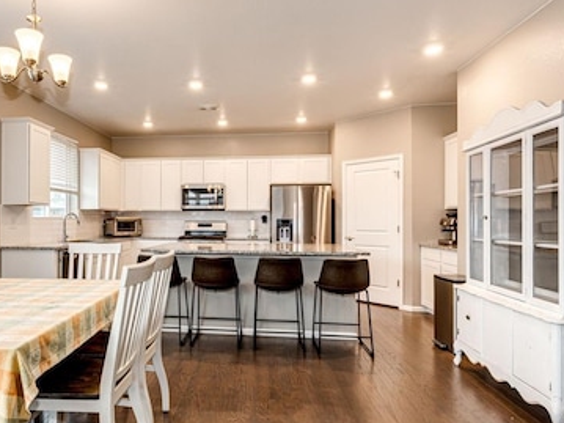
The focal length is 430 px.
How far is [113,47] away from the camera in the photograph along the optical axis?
339 cm

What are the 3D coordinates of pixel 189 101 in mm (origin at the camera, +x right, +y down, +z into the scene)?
(-1128, -1306, 5062)

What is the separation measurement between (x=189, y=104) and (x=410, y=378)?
147 inches

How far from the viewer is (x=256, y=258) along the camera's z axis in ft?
14.1

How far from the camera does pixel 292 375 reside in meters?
3.31

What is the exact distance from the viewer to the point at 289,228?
252 inches

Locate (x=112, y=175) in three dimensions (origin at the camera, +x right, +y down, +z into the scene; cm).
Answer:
(-255, -54, 613)

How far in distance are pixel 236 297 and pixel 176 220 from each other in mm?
2980

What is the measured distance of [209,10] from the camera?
291 cm

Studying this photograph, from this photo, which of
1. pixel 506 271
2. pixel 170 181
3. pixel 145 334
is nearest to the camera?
pixel 145 334

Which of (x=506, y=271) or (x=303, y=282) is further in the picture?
(x=303, y=282)

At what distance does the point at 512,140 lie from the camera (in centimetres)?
303

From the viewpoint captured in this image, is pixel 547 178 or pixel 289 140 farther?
pixel 289 140

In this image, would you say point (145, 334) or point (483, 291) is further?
point (483, 291)

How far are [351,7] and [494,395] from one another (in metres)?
2.74

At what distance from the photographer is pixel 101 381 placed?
1701 mm

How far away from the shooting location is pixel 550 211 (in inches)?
109

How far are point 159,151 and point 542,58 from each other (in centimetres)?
521

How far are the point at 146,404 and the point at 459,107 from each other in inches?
151

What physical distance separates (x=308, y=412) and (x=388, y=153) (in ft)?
12.9

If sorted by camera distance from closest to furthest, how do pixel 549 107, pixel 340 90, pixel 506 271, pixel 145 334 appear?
pixel 145 334 → pixel 549 107 → pixel 506 271 → pixel 340 90

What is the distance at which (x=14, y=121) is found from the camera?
3836 mm

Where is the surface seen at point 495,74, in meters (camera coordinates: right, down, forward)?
(1.63, -1.07, 3.80)
